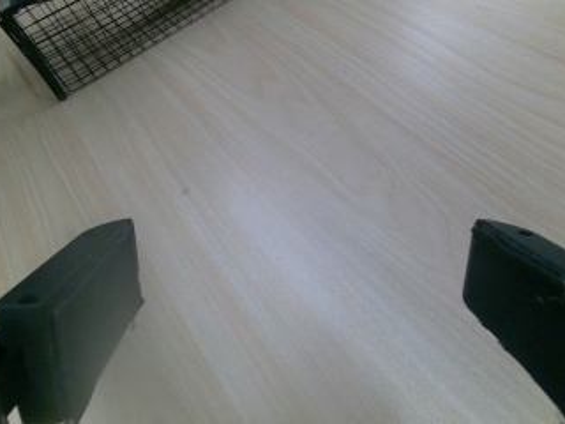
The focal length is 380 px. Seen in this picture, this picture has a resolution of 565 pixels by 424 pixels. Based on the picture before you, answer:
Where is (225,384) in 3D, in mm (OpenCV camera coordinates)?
(-28, 84, 185)

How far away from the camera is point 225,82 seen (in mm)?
302

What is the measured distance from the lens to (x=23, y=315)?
0.193ft

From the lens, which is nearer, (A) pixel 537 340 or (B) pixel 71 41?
(A) pixel 537 340

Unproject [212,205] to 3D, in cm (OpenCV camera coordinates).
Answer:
(-4.4, -0.4, 24.1)

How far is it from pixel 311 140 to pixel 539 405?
18.2 cm

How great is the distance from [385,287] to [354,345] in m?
0.034

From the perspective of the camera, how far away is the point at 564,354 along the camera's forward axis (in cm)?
7.2

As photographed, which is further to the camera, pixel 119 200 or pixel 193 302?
pixel 119 200

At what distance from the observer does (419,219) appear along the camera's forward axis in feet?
0.708

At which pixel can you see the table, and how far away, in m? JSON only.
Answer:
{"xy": [387, 133], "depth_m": 0.251}

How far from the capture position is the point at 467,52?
0.279 meters

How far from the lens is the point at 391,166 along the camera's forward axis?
237 millimetres

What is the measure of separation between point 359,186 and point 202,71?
0.171 metres

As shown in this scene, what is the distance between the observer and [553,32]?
27.5 centimetres

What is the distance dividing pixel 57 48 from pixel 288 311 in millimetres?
345

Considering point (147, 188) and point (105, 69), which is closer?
point (147, 188)

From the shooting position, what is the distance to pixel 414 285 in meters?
0.197
